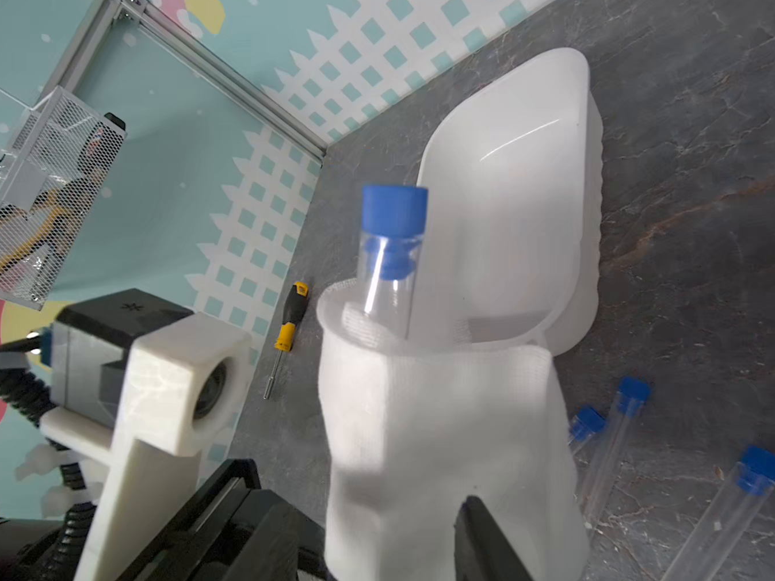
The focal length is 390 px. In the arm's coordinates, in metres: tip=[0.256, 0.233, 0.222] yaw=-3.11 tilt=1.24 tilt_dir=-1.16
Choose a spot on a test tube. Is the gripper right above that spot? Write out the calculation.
Test tube: at (761, 469)
Where the gripper would land: (377, 534)
Error right in the image ≈ 0.062 m
Error up in the image ≈ 0.039 m
Image right, in the arm's axes = (cos(yaw), sin(yaw)) = (cos(-3.11), sin(-3.11)) = (-1.000, -0.032)
Image up, in the arm's axes = (-sin(yaw), cos(yaw)) = (0.032, -1.000)
Move = error right × image right + error up × image up = 0.062 × (-1.000, -0.032) + 0.039 × (0.032, -1.000) = (-0.061, -0.041) m
Target = tip + move = (0.256, 0.233) + (-0.061, -0.041) = (0.195, 0.192) m
Length of the move = √((-0.061)² + (-0.041)²) = 0.073 m
Lined up (within 0.02 m)? 0.073 ≥ 0.02, so no
